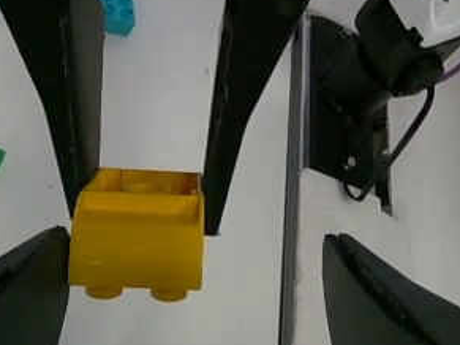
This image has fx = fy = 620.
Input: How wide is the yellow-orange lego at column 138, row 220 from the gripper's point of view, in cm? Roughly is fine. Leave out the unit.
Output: 3
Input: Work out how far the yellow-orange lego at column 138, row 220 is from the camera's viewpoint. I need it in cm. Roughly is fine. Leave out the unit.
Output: 15
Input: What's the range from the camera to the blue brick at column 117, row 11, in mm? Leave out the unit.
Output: 518
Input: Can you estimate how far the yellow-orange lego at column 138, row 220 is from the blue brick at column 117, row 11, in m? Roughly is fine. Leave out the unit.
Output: 0.40
